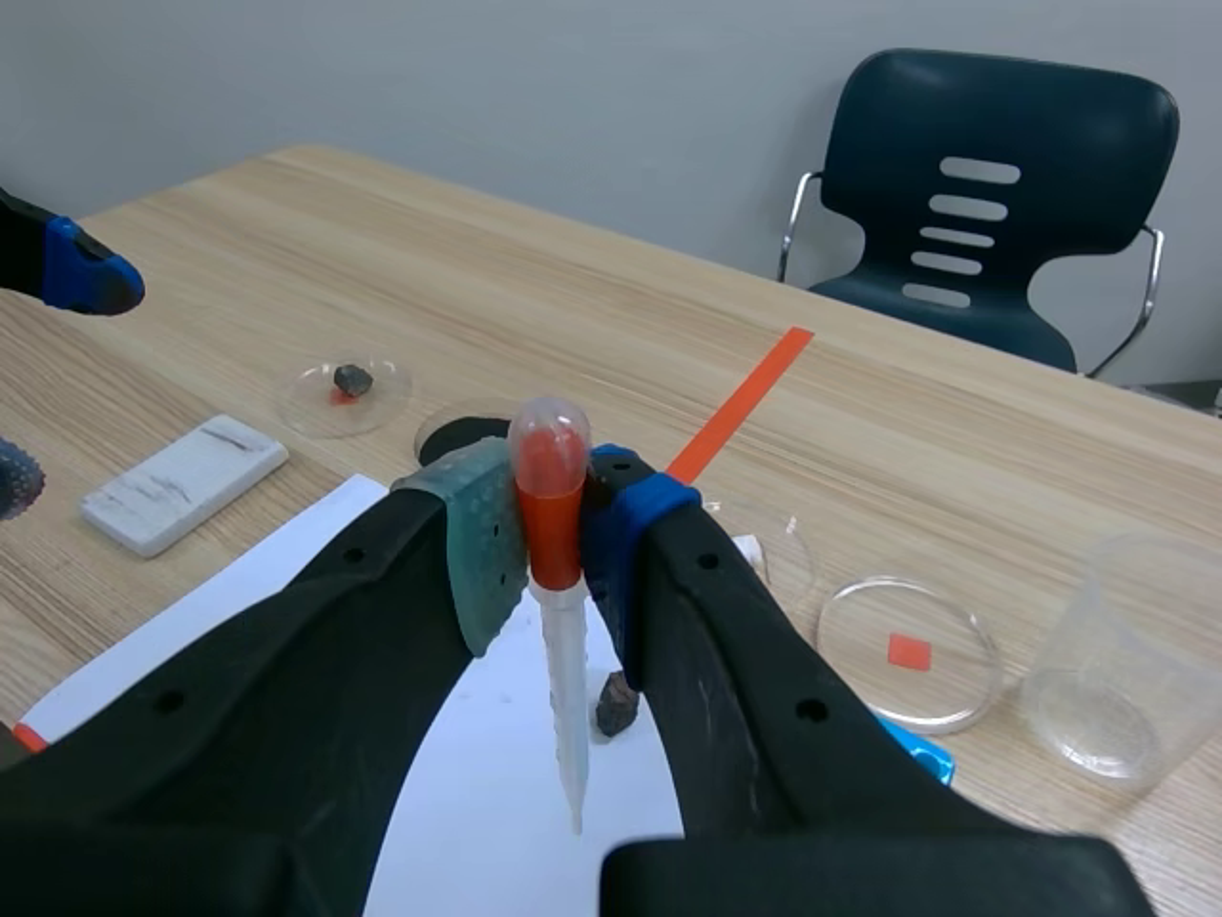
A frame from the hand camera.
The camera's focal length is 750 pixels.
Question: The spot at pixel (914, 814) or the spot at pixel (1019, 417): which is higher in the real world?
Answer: spot at pixel (914, 814)

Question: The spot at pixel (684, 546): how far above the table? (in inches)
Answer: 10.3

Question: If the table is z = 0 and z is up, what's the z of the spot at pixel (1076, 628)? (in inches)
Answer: 2.5

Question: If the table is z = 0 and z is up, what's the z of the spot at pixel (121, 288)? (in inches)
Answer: 7.9

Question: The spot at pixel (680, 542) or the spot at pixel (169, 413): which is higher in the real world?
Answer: spot at pixel (680, 542)

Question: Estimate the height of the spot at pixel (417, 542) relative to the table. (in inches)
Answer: 10.3

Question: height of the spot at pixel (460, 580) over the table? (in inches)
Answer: 9.9

